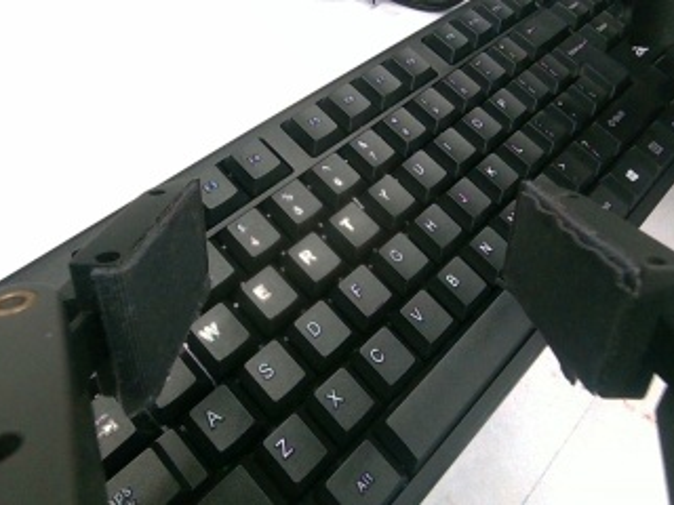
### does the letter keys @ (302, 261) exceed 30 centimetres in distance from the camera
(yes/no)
No.

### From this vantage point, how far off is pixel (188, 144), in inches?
Roughly 7.2 inches from the viewpoint.

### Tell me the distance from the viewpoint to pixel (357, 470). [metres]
It's 0.124 metres away.

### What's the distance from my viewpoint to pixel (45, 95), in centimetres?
About 18.1 centimetres.

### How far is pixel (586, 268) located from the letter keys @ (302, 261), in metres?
They're about 0.084 metres apart.

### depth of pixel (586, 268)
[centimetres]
It's about 8.2 centimetres away.

